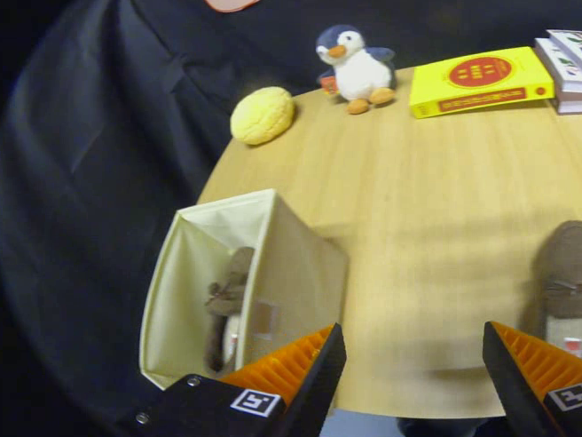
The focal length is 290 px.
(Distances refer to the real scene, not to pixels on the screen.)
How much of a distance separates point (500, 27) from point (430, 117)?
0.41 meters

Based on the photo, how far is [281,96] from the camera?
659 millimetres

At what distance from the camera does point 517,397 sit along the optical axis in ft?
0.20

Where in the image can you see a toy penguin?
(356, 69)

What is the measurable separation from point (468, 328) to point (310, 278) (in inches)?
7.38

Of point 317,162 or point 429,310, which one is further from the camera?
point 317,162

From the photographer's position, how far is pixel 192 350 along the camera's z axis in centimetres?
37.0

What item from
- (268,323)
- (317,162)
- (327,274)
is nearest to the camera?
(268,323)

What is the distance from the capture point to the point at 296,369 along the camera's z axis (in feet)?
0.35

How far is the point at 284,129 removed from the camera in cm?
69.2

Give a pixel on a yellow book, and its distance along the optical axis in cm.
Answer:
[478,82], 37.7 cm

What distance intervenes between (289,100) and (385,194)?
417 mm

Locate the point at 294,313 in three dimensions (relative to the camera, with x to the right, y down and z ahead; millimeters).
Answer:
(-2, 106, 280)

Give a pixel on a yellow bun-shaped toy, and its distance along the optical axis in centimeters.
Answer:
[263,115], 64.7 centimeters

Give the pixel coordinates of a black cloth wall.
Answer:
(98, 112)

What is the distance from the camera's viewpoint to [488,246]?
0.29 meters

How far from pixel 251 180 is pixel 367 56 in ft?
1.29

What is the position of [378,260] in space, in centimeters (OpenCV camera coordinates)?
(11.4, 6.5, 37.3)

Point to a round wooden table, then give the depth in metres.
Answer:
[453, 183], 0.363 metres

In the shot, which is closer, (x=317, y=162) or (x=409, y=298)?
(x=409, y=298)

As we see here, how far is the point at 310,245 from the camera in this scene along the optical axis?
1.060ft

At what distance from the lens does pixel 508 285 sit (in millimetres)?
250
